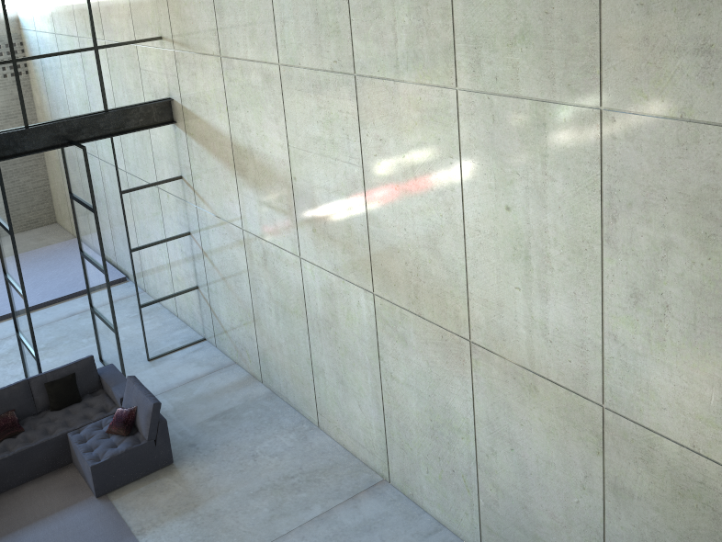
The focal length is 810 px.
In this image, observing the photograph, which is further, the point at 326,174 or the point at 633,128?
the point at 326,174

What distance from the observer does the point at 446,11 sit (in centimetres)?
628

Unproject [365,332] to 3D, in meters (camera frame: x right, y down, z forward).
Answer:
(0.04, 0.64, 8.80)

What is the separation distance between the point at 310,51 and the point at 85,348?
23.0 feet

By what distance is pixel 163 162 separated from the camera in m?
11.5

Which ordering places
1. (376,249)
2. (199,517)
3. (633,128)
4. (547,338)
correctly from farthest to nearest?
(199,517) > (376,249) > (547,338) > (633,128)

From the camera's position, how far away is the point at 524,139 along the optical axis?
6070 mm

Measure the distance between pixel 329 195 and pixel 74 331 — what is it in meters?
6.77

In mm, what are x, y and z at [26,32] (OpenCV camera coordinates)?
(-4288, -3022, 9837)

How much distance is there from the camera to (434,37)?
6495 mm

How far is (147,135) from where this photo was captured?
36.8 ft

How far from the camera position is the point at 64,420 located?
33.3 ft

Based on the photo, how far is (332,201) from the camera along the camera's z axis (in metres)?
8.55

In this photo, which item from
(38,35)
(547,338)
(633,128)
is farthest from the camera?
(38,35)

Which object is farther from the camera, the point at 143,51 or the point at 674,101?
the point at 143,51

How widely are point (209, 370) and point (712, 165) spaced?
8445 millimetres

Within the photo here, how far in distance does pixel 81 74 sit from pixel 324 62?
4.28 metres

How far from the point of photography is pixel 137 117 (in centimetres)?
1105

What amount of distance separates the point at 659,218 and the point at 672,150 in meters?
0.48

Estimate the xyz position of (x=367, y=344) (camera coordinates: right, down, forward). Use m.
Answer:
(0.07, 0.77, 8.83)

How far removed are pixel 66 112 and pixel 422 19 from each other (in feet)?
19.5

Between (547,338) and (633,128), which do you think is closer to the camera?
(633,128)

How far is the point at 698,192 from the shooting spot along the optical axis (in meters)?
5.06
